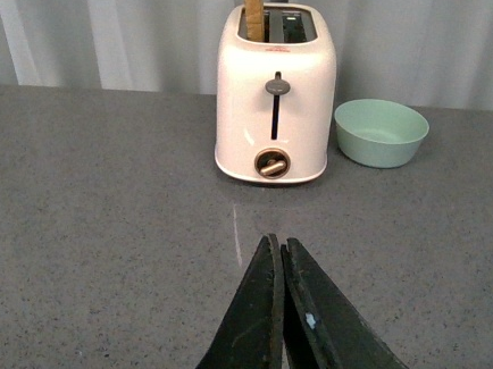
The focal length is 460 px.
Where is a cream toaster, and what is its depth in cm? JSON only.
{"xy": [275, 85], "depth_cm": 43.5}
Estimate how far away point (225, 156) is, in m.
0.523
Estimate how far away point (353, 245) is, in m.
0.456
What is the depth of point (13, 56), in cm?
75.6
